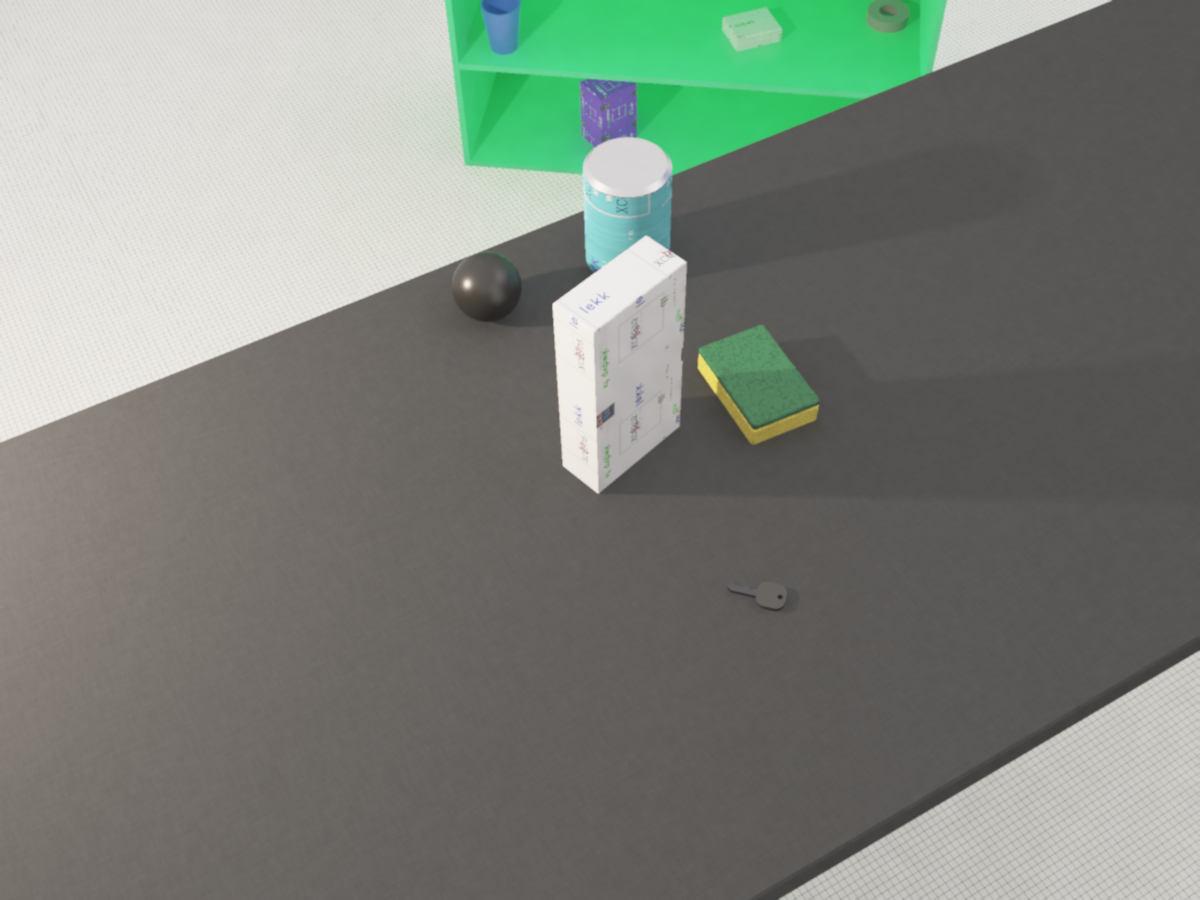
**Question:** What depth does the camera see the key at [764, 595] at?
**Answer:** 101.1 centimeters

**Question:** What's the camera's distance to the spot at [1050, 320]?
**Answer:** 117.9 centimeters

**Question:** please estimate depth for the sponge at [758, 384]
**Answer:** 110.7 centimeters

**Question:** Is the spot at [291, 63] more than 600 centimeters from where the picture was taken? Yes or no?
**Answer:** No

